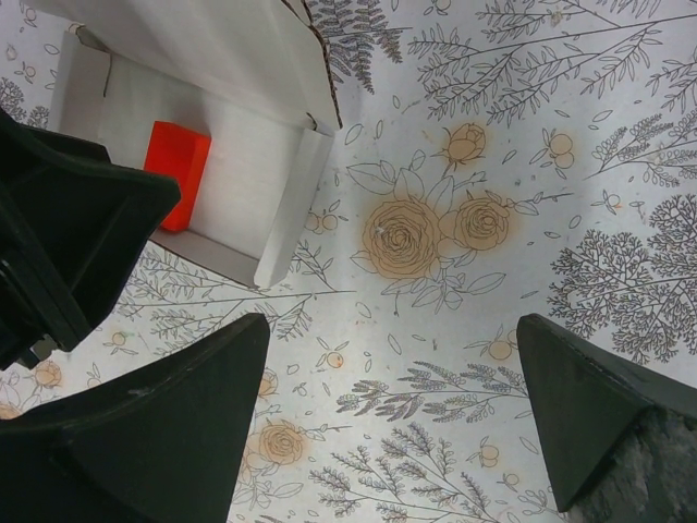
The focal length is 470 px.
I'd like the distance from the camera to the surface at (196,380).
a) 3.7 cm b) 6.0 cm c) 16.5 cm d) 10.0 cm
d

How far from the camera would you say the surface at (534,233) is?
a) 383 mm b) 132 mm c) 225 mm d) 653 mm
c

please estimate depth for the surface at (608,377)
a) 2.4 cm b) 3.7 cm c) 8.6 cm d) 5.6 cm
c

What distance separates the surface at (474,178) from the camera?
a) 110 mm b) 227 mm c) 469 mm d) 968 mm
b

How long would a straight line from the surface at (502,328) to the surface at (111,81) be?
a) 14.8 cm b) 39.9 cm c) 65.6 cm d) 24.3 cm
d

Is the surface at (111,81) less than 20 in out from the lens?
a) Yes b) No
a

